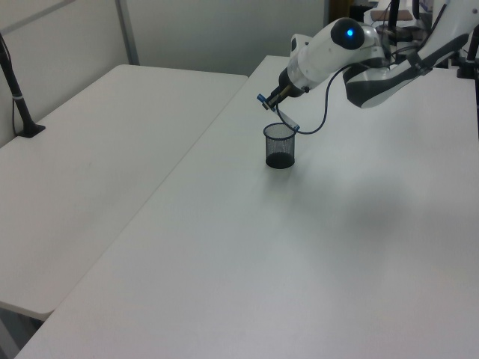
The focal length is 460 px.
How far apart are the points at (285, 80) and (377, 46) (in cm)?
21.6
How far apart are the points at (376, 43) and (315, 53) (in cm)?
14.0
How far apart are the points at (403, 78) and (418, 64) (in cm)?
3.9
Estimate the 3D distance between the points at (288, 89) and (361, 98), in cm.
18.1
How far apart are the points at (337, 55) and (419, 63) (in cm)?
16.3
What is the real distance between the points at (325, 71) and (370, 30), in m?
0.129
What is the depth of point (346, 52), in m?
0.910
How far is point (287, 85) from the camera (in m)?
1.072
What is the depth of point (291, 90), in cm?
107.5
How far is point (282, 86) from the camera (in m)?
1.087
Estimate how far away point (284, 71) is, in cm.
107.5
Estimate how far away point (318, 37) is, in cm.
93.8
